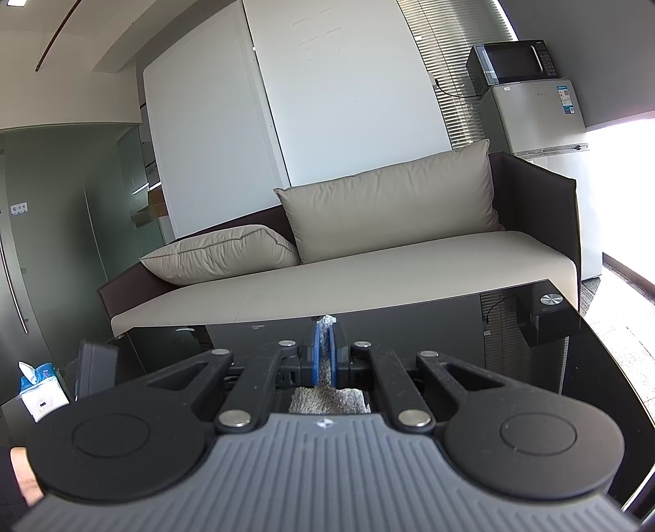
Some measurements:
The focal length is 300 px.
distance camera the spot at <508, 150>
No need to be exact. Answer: Looks like 46 inches.
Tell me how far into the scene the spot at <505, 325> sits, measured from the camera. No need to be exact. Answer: Maybe 15 inches.
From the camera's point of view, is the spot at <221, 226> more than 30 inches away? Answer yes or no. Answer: yes
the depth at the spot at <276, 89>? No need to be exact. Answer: Roughly 53 inches.
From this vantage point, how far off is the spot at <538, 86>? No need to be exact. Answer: Maybe 41 inches.
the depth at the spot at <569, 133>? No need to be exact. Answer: 40 inches.
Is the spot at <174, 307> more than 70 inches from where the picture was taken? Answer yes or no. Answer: no
